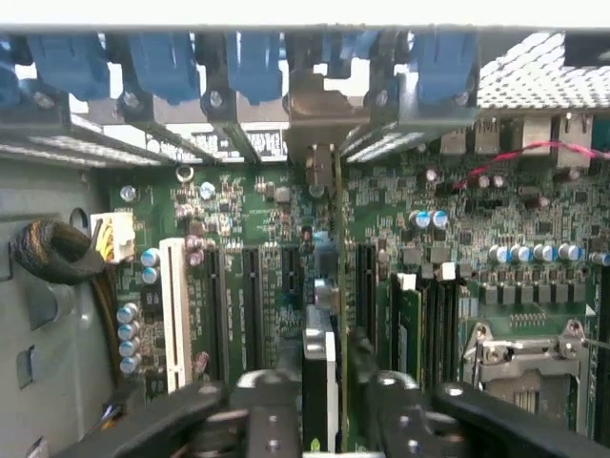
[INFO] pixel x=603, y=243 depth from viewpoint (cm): 21.3
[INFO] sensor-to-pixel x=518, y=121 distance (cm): 18.1
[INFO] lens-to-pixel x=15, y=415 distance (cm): 13.9
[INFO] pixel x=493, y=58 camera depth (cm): 10.5
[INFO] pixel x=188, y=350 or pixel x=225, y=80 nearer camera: pixel x=225, y=80
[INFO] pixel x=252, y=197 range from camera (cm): 20.3
